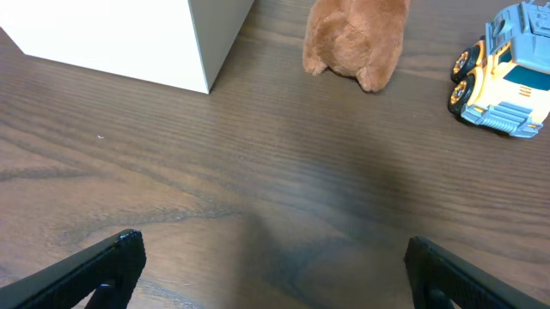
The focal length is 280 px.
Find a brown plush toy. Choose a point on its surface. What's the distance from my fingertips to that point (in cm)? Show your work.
Where the fingertips would meet: pixel (271, 255), depth ≈ 9.5 cm
Brown plush toy: pixel (356, 27), depth ≈ 21.6 cm
Forward = object depth − fingertip depth = 21.6 − 9.5 = 12.1 cm
Right of the fingertips ≈ 6.5 cm
Down from the fingertips ≈ -13.3 cm
Total distance = √(forward² + right² + down²) = √(12.1² + 6.5² + (-13.3)²) = 19.1 cm
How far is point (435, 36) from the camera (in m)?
0.315
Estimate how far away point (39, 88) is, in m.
0.244
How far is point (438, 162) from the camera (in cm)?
22.7
